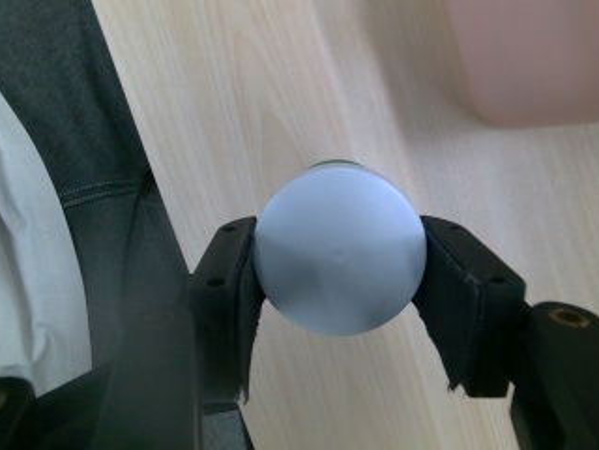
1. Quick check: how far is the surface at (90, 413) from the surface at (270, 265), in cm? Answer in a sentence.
Between the surface at (90, 413) and the surface at (270, 265), the distance is 4.4cm.
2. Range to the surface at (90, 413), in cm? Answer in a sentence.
The range from the camera to the surface at (90, 413) is 6.1cm.
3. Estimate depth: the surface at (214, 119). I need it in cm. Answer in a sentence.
Along the camera's viewing axis, the surface at (214, 119) is 21.8cm out.
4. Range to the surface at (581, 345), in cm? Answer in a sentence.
From the viewpoint of this photo, the surface at (581, 345) is 6.0cm away.
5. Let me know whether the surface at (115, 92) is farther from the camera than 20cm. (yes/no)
yes
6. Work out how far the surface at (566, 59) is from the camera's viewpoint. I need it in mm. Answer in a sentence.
The estimated depth of the surface at (566, 59) from the camera is 107mm.
